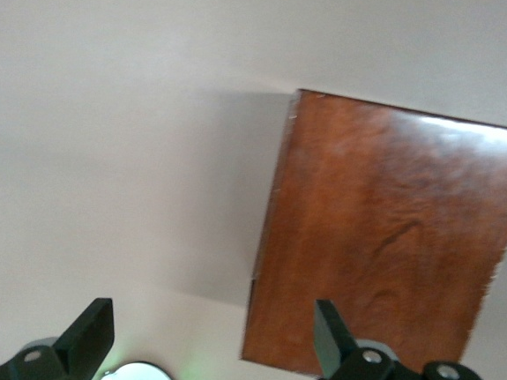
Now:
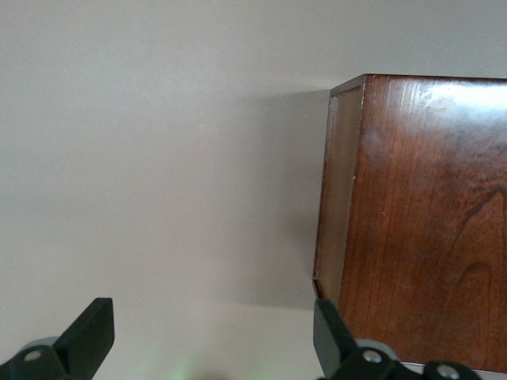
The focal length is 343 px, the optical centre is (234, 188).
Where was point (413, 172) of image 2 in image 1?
[335, 193]
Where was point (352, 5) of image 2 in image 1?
[323, 11]
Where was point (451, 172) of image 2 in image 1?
[373, 199]
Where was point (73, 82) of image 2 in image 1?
[37, 50]
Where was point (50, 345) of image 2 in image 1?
on the gripper
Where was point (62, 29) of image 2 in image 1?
out of view
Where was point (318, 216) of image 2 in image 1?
[264, 218]
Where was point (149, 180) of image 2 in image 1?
[103, 159]
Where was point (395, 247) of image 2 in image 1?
[309, 264]
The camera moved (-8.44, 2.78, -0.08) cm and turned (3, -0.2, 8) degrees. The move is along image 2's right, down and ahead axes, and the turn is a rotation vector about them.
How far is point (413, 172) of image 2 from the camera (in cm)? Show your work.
Same point in image 1: (335, 193)
Lens distortion: small
Corrected for the turn = (335, 193) rotated by (-3, 0.2, -8) degrees = (337, 197)
Shift in x = 337 - 413 = -76 px
Pixels from centre = 337 - 234 = 103 px
Depth = (focal length · move right - pixels from centre · move ahead) / shift = (343 · (-8.44) - 103 · (-0.08)) / (-76) = (-2894.92 - (-8.24)) / (-76) = -2886.68 / (-76) = 38.0 cm
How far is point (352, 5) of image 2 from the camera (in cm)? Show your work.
Same point in image 1: (323, 11)
Lens distortion: small
Corrected for the turn = (323, 11) rotated by (-3, 0.2, -8) degrees = (298, 23)
Shift in x = 298 - 352 = -54 px
Pixels from centre = 298 - 234 = 64 px
Depth = (focal length · move right - pixels from centre · move ahead) / shift = (343 · (-8.44) - 64 · (-0.08)) / (-54) = (-2894.92 - (-5.12)) / (-54) = -2889.8 / (-54) = 53.5 cm
